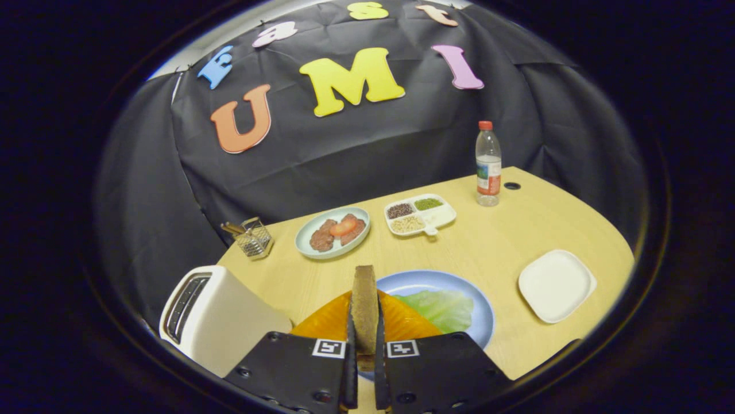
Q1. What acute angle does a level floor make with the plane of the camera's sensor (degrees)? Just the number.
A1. 64

